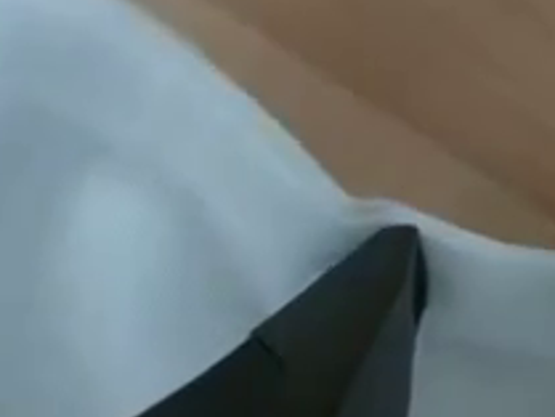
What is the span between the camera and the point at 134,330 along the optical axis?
0.11 m

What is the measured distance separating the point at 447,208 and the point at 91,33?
45mm

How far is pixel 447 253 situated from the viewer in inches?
3.97

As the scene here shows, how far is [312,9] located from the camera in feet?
0.31

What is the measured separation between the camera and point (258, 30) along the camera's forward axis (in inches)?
3.80

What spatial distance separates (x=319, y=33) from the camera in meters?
0.10

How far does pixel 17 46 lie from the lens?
10.0cm

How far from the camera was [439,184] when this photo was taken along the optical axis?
0.323ft

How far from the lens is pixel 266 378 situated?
0.224 ft

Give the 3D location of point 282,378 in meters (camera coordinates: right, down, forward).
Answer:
(0.001, 0.013, 0.068)

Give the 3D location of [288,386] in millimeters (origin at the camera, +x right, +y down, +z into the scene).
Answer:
(1, 13, 67)

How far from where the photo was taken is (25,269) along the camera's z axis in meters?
0.10

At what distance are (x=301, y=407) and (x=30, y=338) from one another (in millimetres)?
52

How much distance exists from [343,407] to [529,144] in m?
0.05

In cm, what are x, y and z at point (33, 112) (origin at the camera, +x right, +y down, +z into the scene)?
(-2.7, -1.1, 10.1)

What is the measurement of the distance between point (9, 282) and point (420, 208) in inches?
1.87
